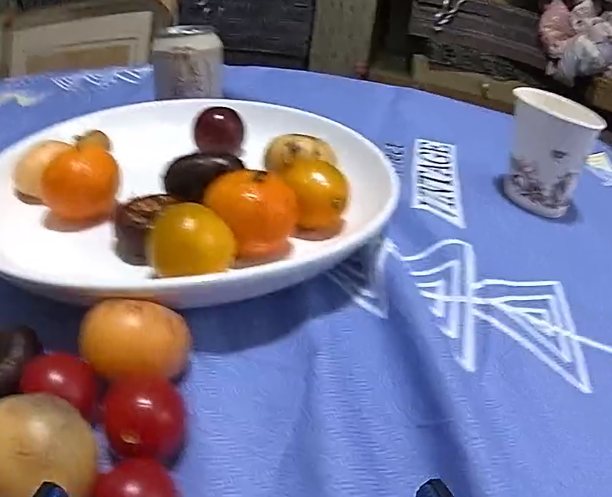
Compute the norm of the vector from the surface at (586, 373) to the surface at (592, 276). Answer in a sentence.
The real-world distance between the surface at (586, 373) and the surface at (592, 276) is approximately 10.5 cm.
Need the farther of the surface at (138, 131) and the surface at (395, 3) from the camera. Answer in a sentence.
Out of the surface at (138, 131) and the surface at (395, 3), the one further from the camera is the surface at (395, 3).
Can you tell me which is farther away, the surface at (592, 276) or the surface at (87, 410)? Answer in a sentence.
Of the surface at (592, 276) and the surface at (87, 410), the more remote from the camera is the surface at (592, 276).
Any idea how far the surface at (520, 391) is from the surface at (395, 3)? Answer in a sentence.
The segment joining the surface at (520, 391) and the surface at (395, 3) has a length of 135.9 cm.
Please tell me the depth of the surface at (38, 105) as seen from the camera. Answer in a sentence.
The surface at (38, 105) is at a depth of 50.2 cm.
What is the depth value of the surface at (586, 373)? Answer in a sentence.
The surface at (586, 373) is at a depth of 20.4 cm.
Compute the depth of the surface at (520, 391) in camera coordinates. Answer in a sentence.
The camera sees the surface at (520, 391) at a depth of 19.1 cm.
